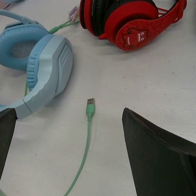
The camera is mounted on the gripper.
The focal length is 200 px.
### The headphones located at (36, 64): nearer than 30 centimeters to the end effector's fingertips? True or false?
True

